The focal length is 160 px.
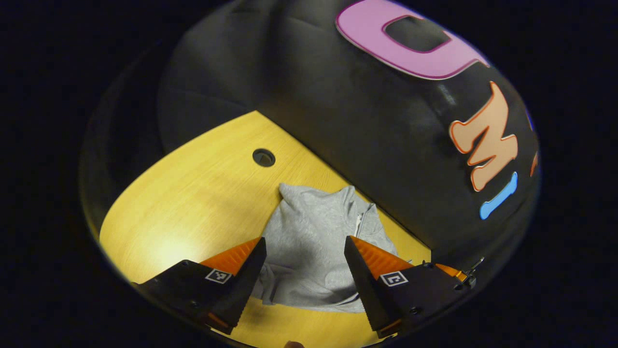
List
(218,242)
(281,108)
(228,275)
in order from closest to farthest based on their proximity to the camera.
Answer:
(228,275) → (218,242) → (281,108)

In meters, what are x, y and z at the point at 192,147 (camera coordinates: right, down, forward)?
(-0.236, -0.067, 0.243)

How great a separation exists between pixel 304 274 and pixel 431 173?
0.394 meters

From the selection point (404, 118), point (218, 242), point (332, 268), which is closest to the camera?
point (218, 242)

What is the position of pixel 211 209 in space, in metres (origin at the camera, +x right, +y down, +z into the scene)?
(-0.156, 0.060, 0.208)

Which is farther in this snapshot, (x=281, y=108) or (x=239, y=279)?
(x=281, y=108)

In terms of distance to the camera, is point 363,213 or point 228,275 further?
point 363,213

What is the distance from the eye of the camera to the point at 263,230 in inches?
8.54

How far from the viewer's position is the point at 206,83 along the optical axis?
11.23 inches

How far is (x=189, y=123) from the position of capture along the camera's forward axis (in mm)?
392

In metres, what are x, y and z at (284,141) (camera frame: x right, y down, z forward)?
(-0.065, -0.105, 0.397)

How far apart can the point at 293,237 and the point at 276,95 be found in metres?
0.353

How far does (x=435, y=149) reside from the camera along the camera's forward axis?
10.70 inches

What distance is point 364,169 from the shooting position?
396 mm

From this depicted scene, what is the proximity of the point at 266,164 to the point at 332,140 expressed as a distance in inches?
6.99

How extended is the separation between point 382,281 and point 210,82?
0.529m

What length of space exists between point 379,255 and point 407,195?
379 millimetres

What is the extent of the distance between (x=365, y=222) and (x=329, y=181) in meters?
0.156

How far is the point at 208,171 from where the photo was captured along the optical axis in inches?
9.44

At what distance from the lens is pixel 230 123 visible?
0.332 m

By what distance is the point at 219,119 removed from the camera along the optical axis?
38.9cm

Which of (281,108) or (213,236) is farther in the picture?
(281,108)

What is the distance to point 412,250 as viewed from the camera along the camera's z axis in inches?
17.08
